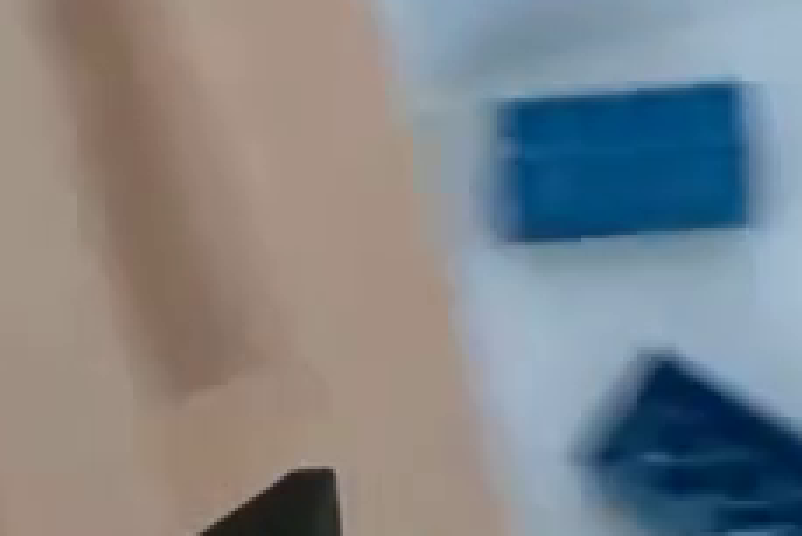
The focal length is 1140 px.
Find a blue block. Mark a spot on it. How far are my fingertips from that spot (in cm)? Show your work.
Where the fingertips would meet: at (597, 511), depth ≈ 10.9 cm
Blue block: at (628, 159), depth ≈ 26.5 cm
Ahead = object depth - fingertip depth = 26.5 - 10.9 = 15.6 cm
Right of the fingertips ≈ 2.2 cm
Down from the fingertips ≈ -5.5 cm
Straight-line distance = sqrt(ahead^2 + right^2 + down^2) = sqrt(15.6^2 + 2.2^2 + (-5.5)^2) = 16.7 cm
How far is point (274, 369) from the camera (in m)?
0.29
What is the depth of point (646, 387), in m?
0.24
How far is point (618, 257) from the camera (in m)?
0.28
